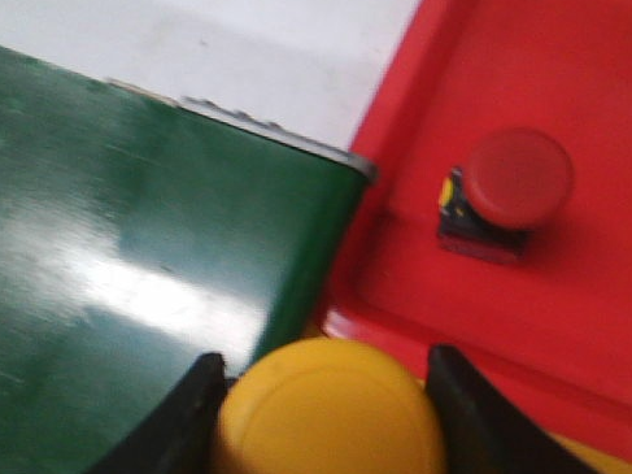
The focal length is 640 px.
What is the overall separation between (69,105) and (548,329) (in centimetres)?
21.6

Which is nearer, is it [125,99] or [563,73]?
[125,99]

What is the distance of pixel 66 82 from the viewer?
24.4cm

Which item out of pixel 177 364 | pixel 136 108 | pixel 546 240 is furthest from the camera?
pixel 546 240

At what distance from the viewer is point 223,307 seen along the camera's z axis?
22.2 cm

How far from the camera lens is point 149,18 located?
1.076ft

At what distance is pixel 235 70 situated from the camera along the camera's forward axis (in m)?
0.319

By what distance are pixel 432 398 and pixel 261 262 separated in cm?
12.2

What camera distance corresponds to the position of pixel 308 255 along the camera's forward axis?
0.225 metres

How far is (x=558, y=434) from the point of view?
0.785 ft

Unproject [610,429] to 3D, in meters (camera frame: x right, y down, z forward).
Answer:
(0.109, 0.071, 0.239)

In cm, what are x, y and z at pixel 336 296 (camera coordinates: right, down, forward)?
(0.8, 2.4, 26.0)

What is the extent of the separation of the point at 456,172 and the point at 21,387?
0.178 metres

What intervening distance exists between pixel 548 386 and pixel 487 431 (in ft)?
0.617

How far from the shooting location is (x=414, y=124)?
29.8cm

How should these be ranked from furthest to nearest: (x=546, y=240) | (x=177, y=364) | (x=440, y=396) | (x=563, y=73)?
(x=563, y=73) → (x=546, y=240) → (x=177, y=364) → (x=440, y=396)

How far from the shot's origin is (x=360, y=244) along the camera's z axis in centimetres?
28.8

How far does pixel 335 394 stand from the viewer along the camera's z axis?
9.5cm

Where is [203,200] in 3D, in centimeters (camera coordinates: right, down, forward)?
(-4.1, -1.3, 23.1)

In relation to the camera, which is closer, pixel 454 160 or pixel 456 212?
pixel 456 212

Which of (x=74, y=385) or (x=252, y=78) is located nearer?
(x=74, y=385)

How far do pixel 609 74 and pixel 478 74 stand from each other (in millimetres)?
62

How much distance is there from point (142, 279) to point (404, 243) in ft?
0.395
